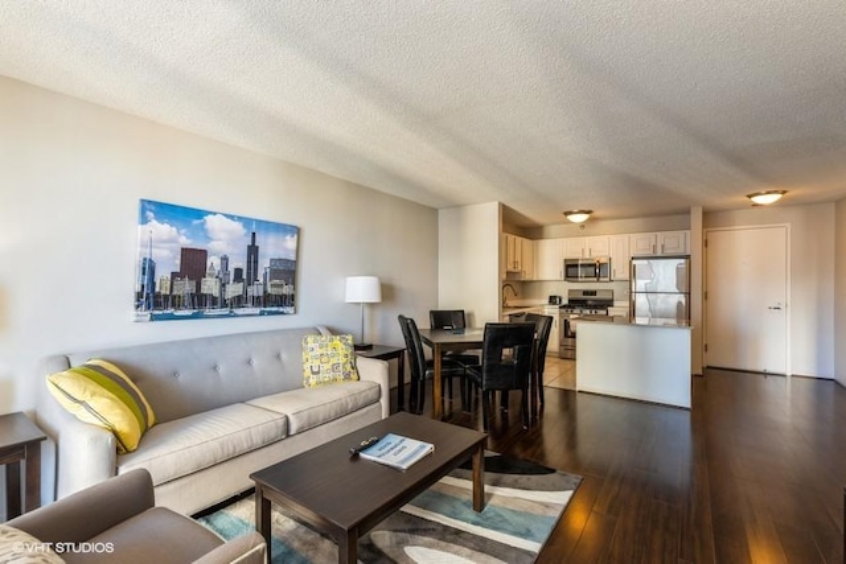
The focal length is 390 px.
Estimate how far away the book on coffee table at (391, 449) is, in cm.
187.4
